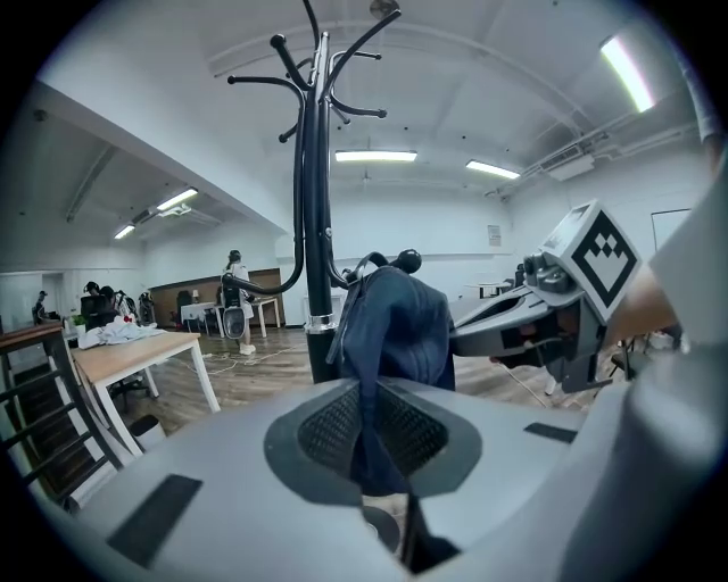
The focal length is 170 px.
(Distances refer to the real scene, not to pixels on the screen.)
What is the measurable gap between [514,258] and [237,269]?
6.060m

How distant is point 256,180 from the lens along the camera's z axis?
2062 millimetres

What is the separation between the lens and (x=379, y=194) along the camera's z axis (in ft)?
11.111

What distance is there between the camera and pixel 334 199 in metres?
3.378

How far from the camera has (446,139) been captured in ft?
7.083

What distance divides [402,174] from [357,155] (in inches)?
57.36

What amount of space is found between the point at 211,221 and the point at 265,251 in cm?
173.1

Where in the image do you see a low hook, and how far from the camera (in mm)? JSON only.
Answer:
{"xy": [406, 260], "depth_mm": 142}

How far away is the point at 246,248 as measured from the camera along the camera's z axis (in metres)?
3.487

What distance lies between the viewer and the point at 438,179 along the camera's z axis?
10.449 feet

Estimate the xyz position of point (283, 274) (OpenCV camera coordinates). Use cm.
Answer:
(-178.6, -36.8, 359.8)

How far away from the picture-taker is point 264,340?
2.979m

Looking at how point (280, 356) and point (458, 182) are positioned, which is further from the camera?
point (458, 182)

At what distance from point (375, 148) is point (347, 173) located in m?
0.790

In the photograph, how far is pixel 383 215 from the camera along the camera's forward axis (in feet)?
11.291

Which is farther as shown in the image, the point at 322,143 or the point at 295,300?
the point at 295,300

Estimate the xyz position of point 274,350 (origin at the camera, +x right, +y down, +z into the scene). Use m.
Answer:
(-1.441, 0.965, 2.500)

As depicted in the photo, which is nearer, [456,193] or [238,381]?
[238,381]
